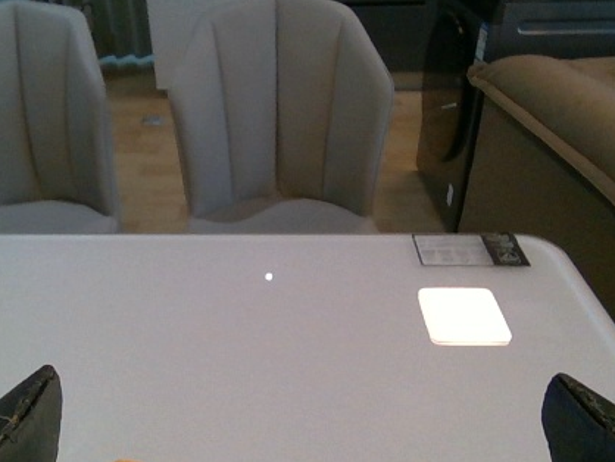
Input: Estimate depth: point 52,409. (in millimeters) Reply in plain English.
Output: The estimated depth of point 52,409 from the camera is 91 mm.
Input: Can you tell me whether point 509,252 or point 327,397 is closer to the camera? Reply in plain English.
Output: Of point 509,252 and point 327,397, the shallower in depth is point 327,397.
Input: What is the depth value of point 171,308? (in millimeters) Reply in plain English.
Output: Point 171,308 is at a depth of 671 mm.
Input: If I'm looking through this camera, how far away is point 96,374? (in millimeters) Reply in plain English.
Output: From where the picture was taken, point 96,374 is about 570 mm away.
Input: How much distance separates the camera from point 215,78? (in millimeters) Reply in plain English.
Output: Measured from the camera, point 215,78 is 1207 mm away.
Input: what's the real distance point 171,308 to point 327,397
(in millimeters) Reply in plain English.
Output: The straight-line distance between point 171,308 and point 327,397 is 221 mm.
Input: What's the z-distance of point 380,328 from the camera? (in millimeters) Reply in plain English.
Output: Along the camera's viewing axis, point 380,328 is 656 mm out.
